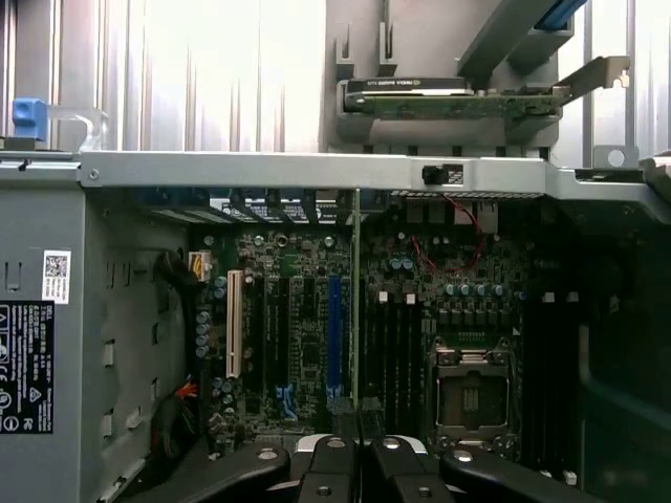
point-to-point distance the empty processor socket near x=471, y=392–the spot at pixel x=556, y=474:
9.5 cm
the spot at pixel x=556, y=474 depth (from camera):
33.6 cm
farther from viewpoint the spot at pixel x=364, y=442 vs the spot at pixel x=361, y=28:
the spot at pixel x=361, y=28
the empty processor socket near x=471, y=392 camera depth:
34.4 cm
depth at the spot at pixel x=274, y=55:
36.6 cm
